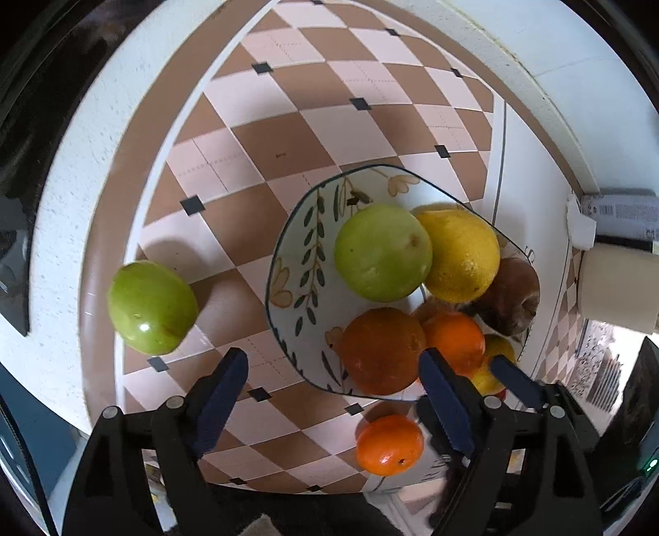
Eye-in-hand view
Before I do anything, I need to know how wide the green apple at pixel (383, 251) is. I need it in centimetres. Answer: About 4.9 centimetres.
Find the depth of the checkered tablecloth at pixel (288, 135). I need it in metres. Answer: About 0.154 metres.
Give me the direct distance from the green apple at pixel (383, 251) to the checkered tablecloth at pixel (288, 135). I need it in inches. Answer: About 4.3 inches.
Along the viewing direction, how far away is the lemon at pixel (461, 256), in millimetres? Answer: About 133 millimetres.
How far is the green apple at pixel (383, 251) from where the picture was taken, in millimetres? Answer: About 115 millimetres.
